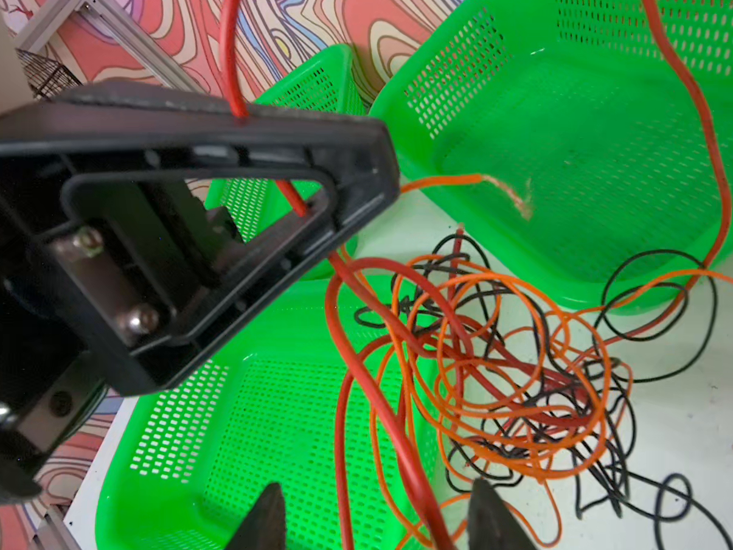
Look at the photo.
From where the picture was taken, the spot at pixel (597,57) is about 0.427 meters away.
The camera is separated from the spot at pixel (688,317) by 0.288 meters.
Taking depth into account, the spot at pixel (679,481) and the spot at pixel (597,57) are 0.382 meters apart.
Comparing the spot at pixel (306,415) and the spot at pixel (679,481), the more distant object is the spot at pixel (306,415).
A straight line from the spot at pixel (187,372) to the spot at pixel (149,68) would be 0.863 meters long.
Measured from the camera, the closer of the spot at pixel (187,372) and the spot at pixel (149,68) is the spot at pixel (187,372).
From the viewpoint of this photo, the spot at pixel (156,516) is 0.449 meters away.
The distance of the spot at pixel (688,317) from the spot at pixel (156,516) is about 0.530 meters.
